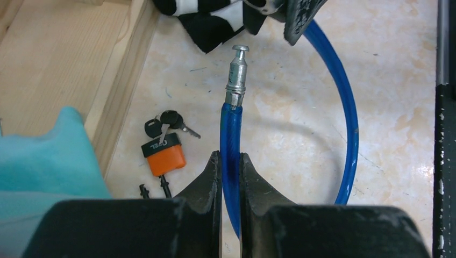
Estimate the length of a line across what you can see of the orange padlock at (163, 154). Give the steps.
True size ≈ 4.2 cm
Edge pixels: (147, 161), (181, 148)
Size in pixels = √((181 − 147)² + (161 − 148)²) = 36 px
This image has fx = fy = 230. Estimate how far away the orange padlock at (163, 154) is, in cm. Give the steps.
Depth = focal length × true size / size in pixels = 230 × 4.2 / 36 = 26.8 cm
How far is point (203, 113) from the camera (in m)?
0.316
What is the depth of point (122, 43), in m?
0.288
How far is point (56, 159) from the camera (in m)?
0.233
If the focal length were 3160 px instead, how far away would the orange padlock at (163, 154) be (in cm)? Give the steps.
Depth = focal length × true size / size in pixels = 3160 × 4.2 / 36 = 368.7 cm
